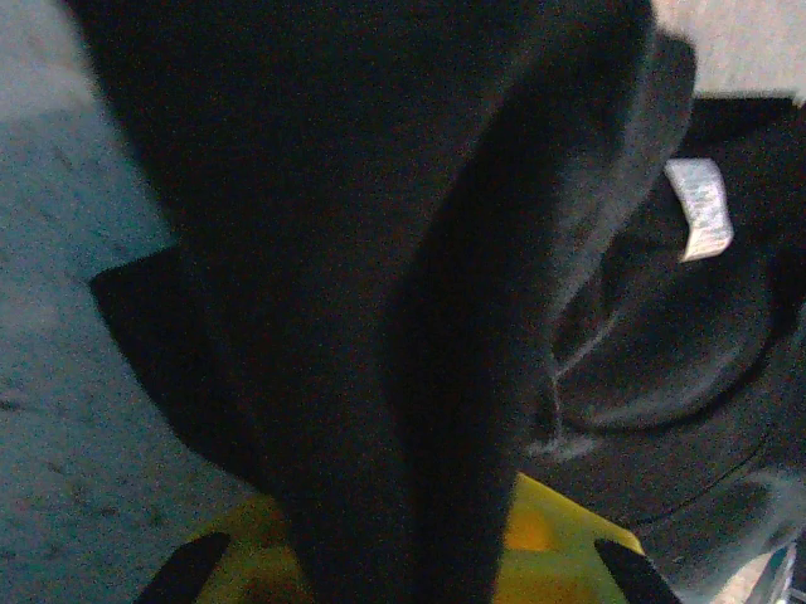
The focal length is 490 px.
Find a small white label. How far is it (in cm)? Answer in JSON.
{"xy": [695, 179], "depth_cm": 13.6}
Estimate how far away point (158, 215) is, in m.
0.076
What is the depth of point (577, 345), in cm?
10.5
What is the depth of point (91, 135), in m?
0.069
